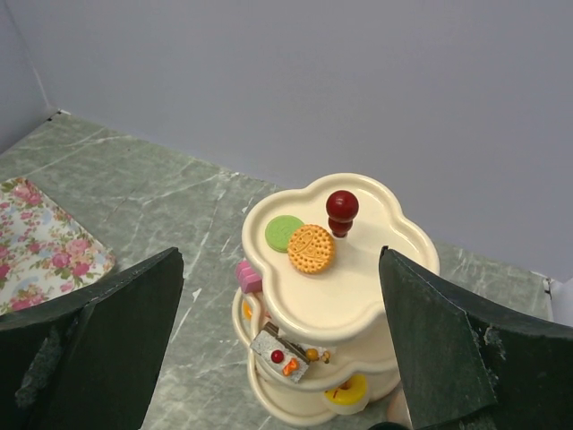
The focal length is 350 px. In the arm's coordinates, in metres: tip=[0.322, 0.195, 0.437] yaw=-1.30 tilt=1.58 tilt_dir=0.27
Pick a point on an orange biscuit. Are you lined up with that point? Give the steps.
Orange biscuit: pixel (311, 244)
Going straight down, the gripper lands: below the image
Gap right in the image ≈ 0.036 m
Gap up in the image ≈ 0.120 m
Image right, in the arm's axes = (cos(yaw), sin(yaw)) = (cos(-1.30), sin(-1.30)) = (0.267, -0.964)
Image up, in the arm's axes = (-sin(yaw), cos(yaw)) = (0.964, 0.267)
Move = gap right × image right + gap up × image up = 0.036 × (0.267, -0.964) + 0.120 × (0.964, 0.267) = (0.125, -0.003) m
Goal = tip + move = (0.322, 0.195) + (0.125, -0.003) = (0.447, 0.192) m
Distance to move = √(0.125² + (-0.003)²) = 0.125 m
Lined up (within 0.02 m)? 0.125 ≥ 0.02, so no
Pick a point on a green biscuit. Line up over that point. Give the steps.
Green biscuit: pixel (281, 227)
Going straight down, the gripper lands: below the image
Gap right in the image ≈ 0.008 m
Gap up in the image ≈ 0.151 m
Image right, in the arm's axes = (cos(yaw), sin(yaw)) = (cos(-1.30), sin(-1.30)) = (0.267, -0.964)
Image up, in the arm's axes = (-sin(yaw), cos(yaw)) = (0.964, 0.267)
Move = gap right × image right + gap up × image up = 0.008 × (0.267, -0.964) + 0.151 × (0.964, 0.267) = (0.148, 0.033) m
Goal = tip + move = (0.322, 0.195) + (0.148, 0.033) = (0.470, 0.228) m
Distance to move = √(0.148² + 0.033²) = 0.152 m
Lined up before moving (within 0.02 m)? 0.152 ≥ 0.02, so no
